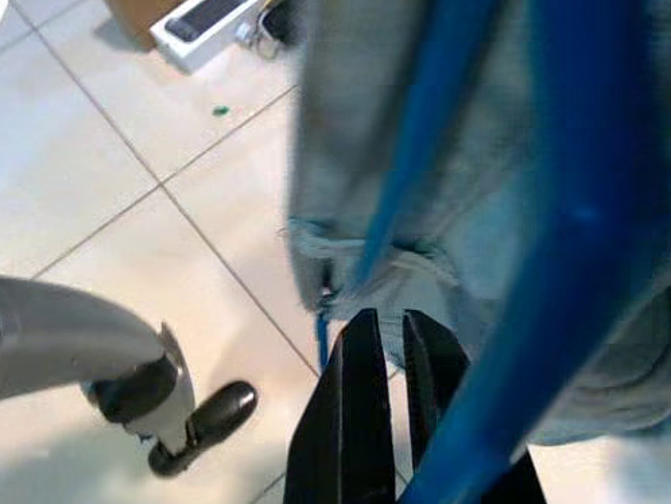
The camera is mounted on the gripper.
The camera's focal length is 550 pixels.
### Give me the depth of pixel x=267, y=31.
Roughly 112.8 centimeters.

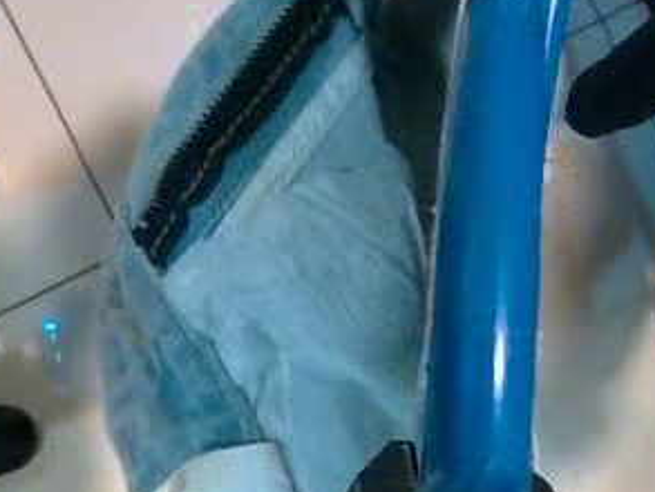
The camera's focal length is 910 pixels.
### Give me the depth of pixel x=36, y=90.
Roughly 80.2 centimeters.

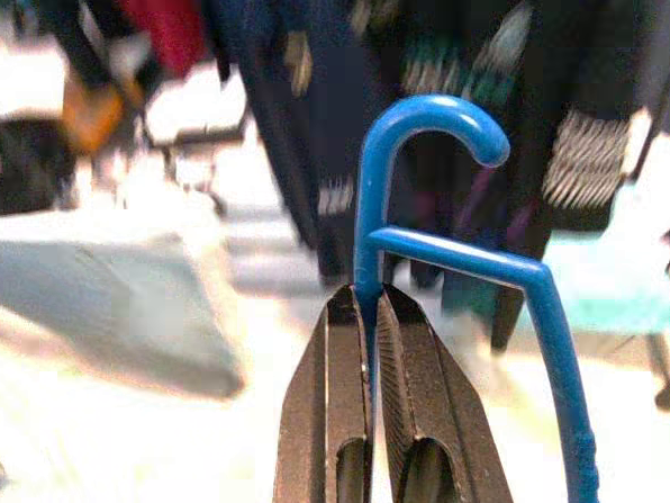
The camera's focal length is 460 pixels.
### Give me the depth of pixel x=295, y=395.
Roughly 8.2 centimeters.

